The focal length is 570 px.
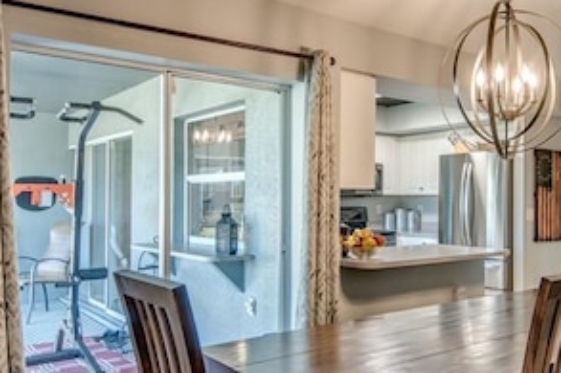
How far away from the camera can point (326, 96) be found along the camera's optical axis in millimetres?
3464

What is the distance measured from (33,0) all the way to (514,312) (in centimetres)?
256

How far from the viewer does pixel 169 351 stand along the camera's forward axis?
5.26ft

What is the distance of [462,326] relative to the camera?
7.53 ft

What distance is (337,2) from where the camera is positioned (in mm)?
3529

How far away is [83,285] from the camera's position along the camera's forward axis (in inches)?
167

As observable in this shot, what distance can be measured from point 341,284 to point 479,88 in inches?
65.8

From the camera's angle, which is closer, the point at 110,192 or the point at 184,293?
the point at 184,293

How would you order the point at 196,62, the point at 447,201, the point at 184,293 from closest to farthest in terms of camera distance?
1. the point at 184,293
2. the point at 196,62
3. the point at 447,201

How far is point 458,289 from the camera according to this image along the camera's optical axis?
162 inches

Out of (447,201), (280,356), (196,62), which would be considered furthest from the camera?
(447,201)

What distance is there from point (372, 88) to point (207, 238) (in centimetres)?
153

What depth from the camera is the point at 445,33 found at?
160 inches

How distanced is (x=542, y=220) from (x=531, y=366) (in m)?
4.10

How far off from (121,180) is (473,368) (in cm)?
284

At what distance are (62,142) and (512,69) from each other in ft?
8.73

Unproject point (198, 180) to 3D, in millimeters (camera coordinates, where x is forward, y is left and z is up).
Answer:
(4054, 515, 35)

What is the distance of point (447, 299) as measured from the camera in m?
4.14

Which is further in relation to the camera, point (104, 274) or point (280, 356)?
point (104, 274)

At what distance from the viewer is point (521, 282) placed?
5042 millimetres

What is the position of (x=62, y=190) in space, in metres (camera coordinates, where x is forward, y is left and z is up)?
(3.81, 1.26, -0.03)

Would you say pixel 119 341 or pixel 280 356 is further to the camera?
pixel 119 341

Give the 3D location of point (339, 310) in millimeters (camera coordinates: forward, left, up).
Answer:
(3579, -387, -785)
